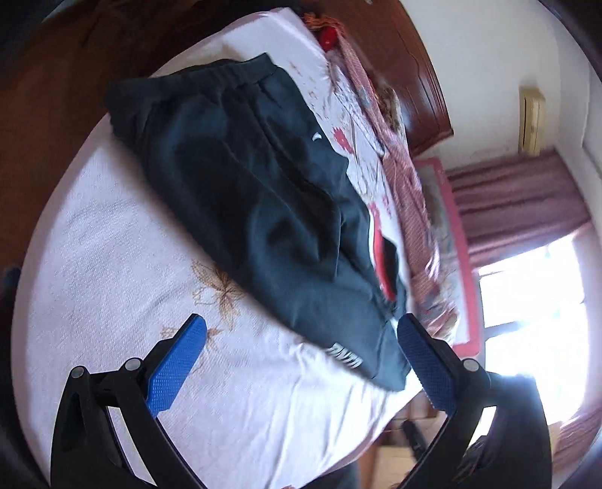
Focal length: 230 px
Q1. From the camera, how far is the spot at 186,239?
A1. 14.8 centimeters

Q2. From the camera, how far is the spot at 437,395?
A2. 6.1 centimeters

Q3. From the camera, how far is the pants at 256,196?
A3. 16.7 centimeters

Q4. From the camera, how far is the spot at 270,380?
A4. 18.0 centimeters

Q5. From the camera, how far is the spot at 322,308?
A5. 24.6 centimeters

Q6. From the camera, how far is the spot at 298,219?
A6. 21.5 centimeters

